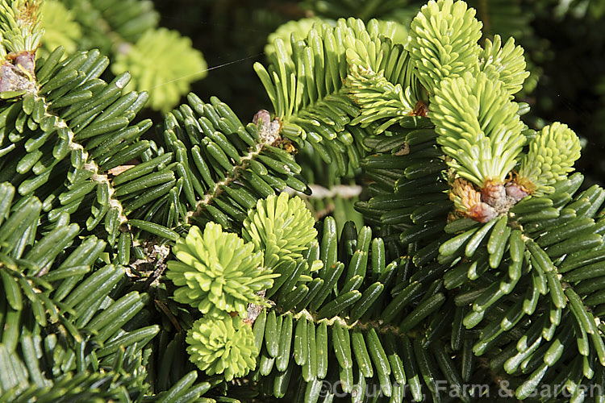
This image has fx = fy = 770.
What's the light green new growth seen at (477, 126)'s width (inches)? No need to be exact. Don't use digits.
one inch
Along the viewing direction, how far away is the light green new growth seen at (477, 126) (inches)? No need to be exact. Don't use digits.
nine inches
